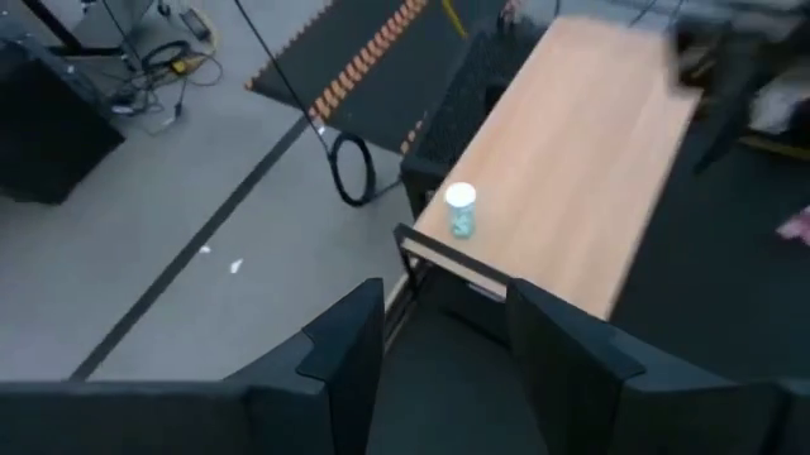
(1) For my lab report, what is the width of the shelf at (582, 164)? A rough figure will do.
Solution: My estimate is 8 inches.
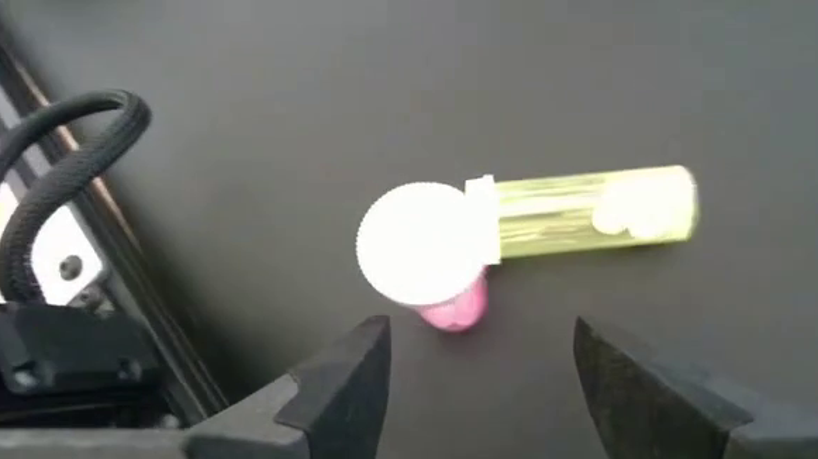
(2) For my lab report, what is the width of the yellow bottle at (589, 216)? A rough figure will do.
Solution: My estimate is 1 inch.
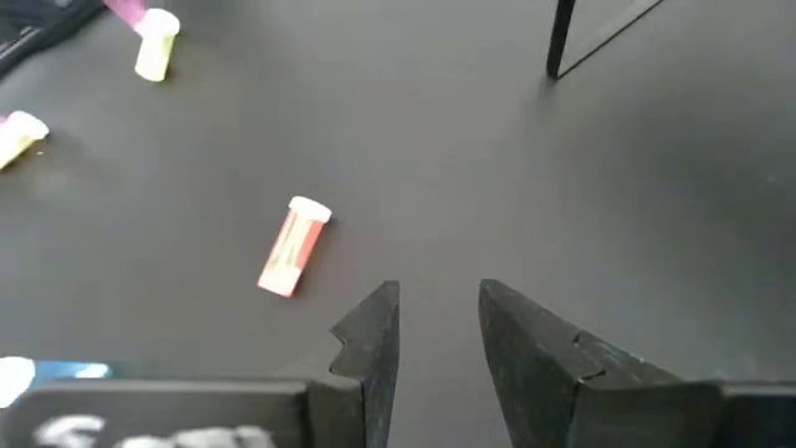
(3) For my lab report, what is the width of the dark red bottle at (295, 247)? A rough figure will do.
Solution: My estimate is 1 inch.
